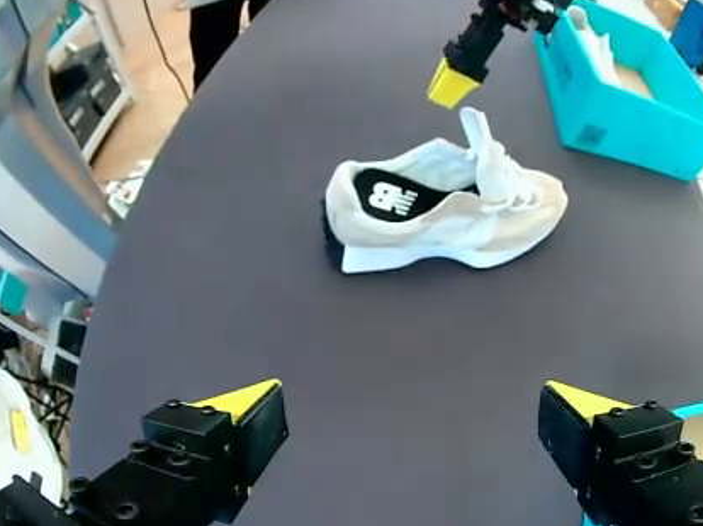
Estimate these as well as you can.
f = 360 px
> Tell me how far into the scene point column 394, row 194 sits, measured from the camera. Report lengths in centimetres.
36.1
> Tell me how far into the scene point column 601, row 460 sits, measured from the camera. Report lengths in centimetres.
5.7
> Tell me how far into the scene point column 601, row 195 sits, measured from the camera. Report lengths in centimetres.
42.6
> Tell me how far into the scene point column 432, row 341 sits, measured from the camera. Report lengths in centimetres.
36.5
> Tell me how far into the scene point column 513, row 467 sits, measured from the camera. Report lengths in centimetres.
29.8
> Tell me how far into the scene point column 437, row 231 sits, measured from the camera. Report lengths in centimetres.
33.5
